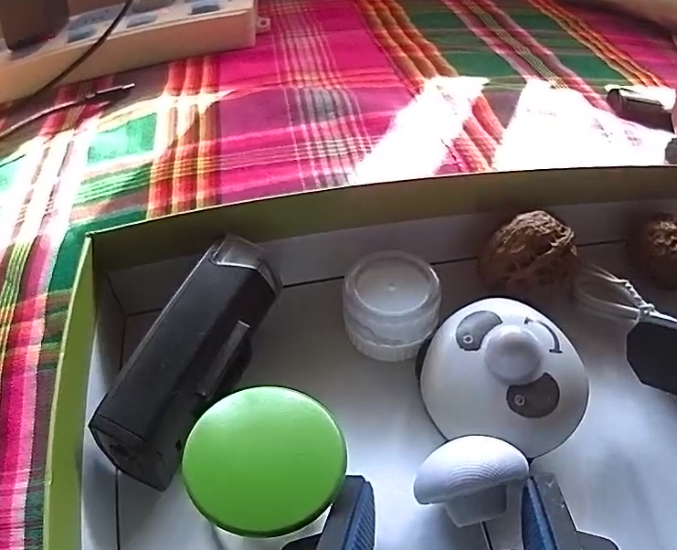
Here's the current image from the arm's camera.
Comparing point (174, 114) and point (583, 198), the more distant object is point (174, 114).
The depth at point (246, 300) is 14.4 centimetres.
The front-to-back separation from point (448, 394) back to point (100, 69) is 17.8 centimetres.
The distance separating point (100, 69) and point (583, 198) is roughly 28.7 centimetres.
Point (472, 179) lies at roughly 16.0 centimetres from the camera.
Point (224, 282) is at a depth of 14.3 centimetres.
The segment joining point (448, 394) and point (246, 300) has a length of 5.6 centimetres.
